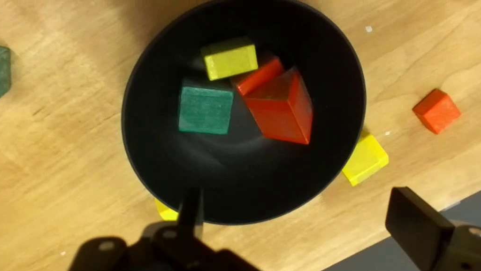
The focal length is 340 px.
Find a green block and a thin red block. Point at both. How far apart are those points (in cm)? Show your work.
Green block: at (206, 112), depth ≈ 26.5 cm
Thin red block: at (262, 76), depth ≈ 25.7 cm
Gap in the image plane ≈ 5.0 cm
Depth gap = 26.5 - 25.7 = 0.8 cm
Straight-line distance = √(gap in the image plane² + depth gap²) = √(5.0² + 0.8²) = 5.1 cm
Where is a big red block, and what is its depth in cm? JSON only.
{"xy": [280, 115], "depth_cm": 25.1}
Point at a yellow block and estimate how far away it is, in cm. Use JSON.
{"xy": [232, 61], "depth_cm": 24.5}
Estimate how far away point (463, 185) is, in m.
0.401
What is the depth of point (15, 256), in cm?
34.7
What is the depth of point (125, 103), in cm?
21.4
